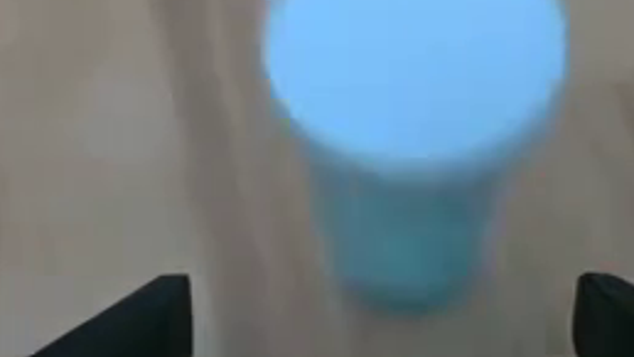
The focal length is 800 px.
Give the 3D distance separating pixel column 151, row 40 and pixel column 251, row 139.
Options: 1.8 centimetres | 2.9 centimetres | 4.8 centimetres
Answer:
2.9 centimetres
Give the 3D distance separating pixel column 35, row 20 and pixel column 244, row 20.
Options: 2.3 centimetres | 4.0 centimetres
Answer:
4.0 centimetres
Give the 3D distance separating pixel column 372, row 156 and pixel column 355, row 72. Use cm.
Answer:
0.8 centimetres.
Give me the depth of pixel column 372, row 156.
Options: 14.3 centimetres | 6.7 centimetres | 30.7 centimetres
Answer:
6.7 centimetres
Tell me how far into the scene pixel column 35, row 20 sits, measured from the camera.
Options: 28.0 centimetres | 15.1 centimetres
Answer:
15.1 centimetres
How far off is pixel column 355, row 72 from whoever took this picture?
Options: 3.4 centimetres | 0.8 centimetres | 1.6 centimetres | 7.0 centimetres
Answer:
7.0 centimetres
